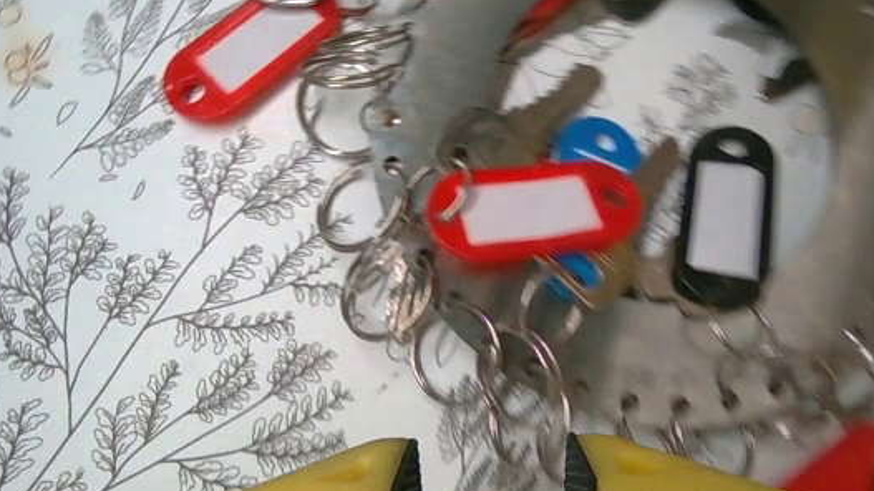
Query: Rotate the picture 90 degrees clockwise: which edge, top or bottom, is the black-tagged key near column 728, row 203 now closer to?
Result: bottom
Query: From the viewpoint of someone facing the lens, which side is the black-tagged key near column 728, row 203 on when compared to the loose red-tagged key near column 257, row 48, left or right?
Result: left
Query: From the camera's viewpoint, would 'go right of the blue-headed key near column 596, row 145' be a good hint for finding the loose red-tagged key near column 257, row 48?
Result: no
